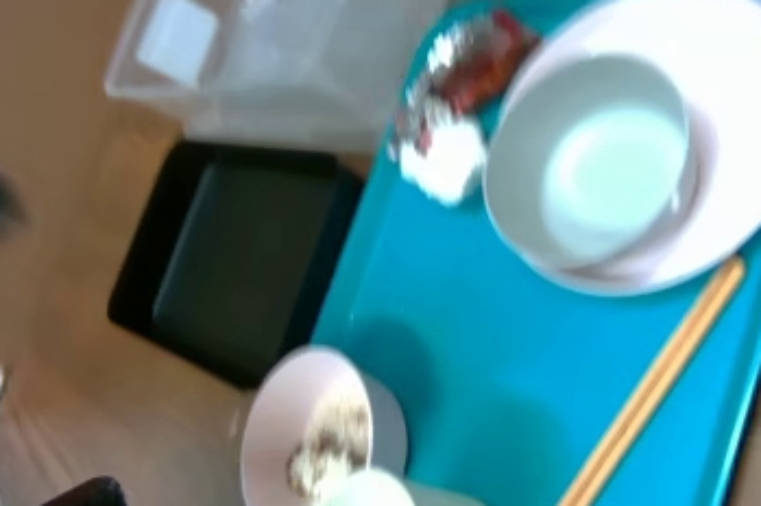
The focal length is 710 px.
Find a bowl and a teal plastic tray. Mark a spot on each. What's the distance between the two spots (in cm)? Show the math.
Bowl: pixel (592, 166), depth ≈ 41.9 cm
Teal plastic tray: pixel (509, 358), depth ≈ 42.1 cm
Offset across the image ≈ 12.4 cm
Depth offset = 42.1 - 41.9 = 0.2 cm
Distance = sqrt(offset across the image^2 + depth offset^2) = sqrt(12.4^2 + 0.2^2) = 12.4 cm
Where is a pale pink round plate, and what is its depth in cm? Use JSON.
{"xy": [687, 20], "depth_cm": 39.8}
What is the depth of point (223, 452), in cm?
55.7
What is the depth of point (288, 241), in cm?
58.8
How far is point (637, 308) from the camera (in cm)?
38.1
